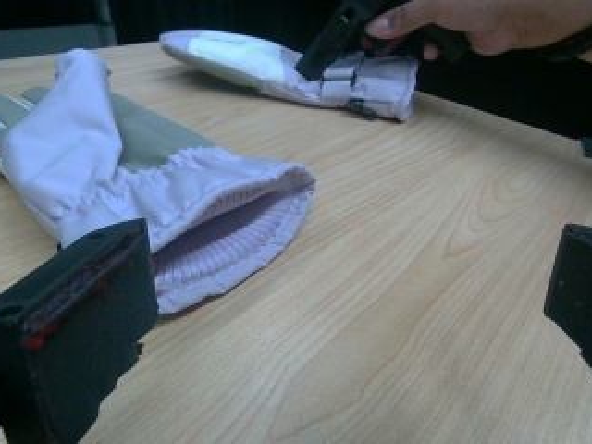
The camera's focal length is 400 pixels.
Q: I need to know if the surface at x=119, y=36 is closer than 100 cm to the camera.
A: No
Q: I need to know if the surface at x=117, y=239 is closer than 20 cm to the camera.
A: Yes
Q: I need to know if the surface at x=241, y=234 is closer than 30 cm to the camera.
A: Yes
